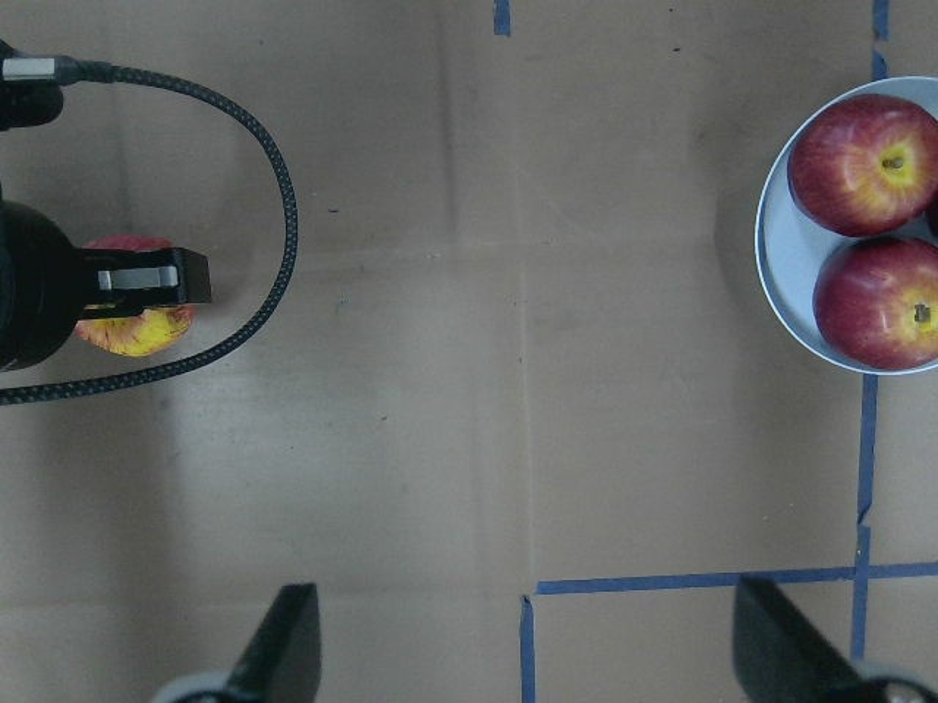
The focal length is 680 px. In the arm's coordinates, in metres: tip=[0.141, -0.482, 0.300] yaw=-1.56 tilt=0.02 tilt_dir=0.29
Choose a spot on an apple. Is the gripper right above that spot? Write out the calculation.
Apple: pixel (865, 160)
Spot straight below the gripper: (495, 399)
Error right in the picture ≈ 0.201 m
Error up in the picture ≈ 0.138 m
Picture right, in the arm's axes = (cos(yaw), sin(yaw)) = (cos(-1.56), sin(-1.56)) = (0.011, -1.000)
Picture up, in the arm's axes = (-sin(yaw), cos(yaw)) = (1.000, 0.011)
Move = error right × picture right + error up × picture up = 0.201 × (0.011, -1.000) + 0.138 × (1.000, 0.011) = (0.140, -0.199) m
New position = tip + move = (0.141, -0.482) + (0.140, -0.199) = (0.281, -0.681) m
Length of the move = √(0.140² + (-0.199)²) = 0.243 m
Lined up (within 0.02 m)? 0.243 ≥ 0.02, so no
